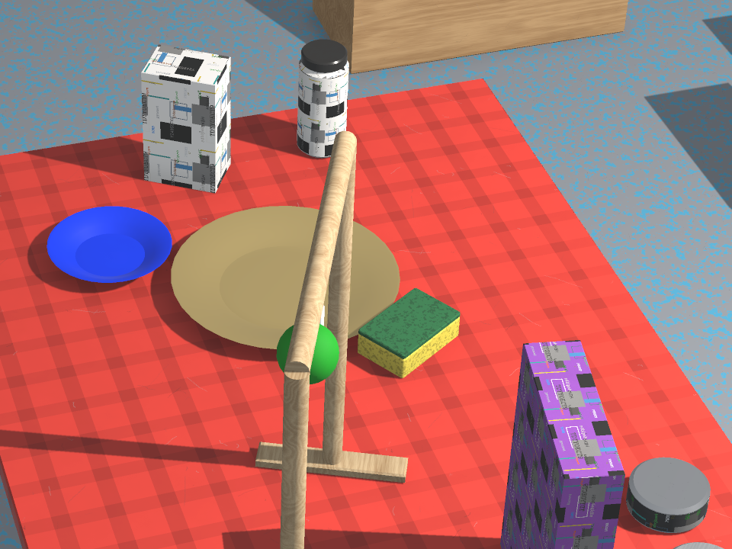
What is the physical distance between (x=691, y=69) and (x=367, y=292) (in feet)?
6.43

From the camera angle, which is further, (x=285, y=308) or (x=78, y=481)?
(x=285, y=308)

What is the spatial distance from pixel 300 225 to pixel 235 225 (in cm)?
7.8

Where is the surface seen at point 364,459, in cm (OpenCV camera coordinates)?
(-0.1, 19.6, 229.2)

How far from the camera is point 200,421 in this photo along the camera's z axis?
2.35 metres

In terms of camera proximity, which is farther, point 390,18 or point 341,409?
point 390,18

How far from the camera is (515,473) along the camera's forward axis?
212.2cm

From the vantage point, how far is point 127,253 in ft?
8.40

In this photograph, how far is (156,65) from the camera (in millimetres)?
2594

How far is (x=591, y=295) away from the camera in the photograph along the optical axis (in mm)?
2543

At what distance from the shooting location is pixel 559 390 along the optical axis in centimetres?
199.7

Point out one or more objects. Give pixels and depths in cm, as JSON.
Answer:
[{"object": "can", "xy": [668, 495], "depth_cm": 223.6}, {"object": "sponge", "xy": [408, 332], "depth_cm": 242.1}]

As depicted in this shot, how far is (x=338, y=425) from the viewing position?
2250mm

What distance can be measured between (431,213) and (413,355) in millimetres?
298

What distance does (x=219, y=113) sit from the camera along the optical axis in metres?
2.62

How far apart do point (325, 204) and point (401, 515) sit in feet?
1.46

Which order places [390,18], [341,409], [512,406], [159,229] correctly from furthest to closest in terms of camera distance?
[390,18], [159,229], [512,406], [341,409]

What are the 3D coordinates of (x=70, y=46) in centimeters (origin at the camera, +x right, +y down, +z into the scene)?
(-58.7, -45.2, 428.4)
